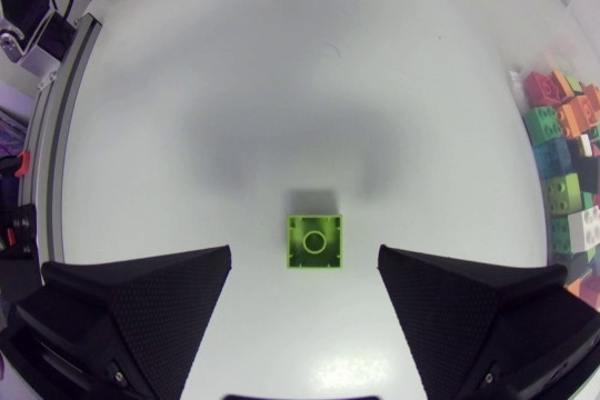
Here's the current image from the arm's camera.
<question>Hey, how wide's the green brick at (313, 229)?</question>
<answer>Approx. 31 mm</answer>
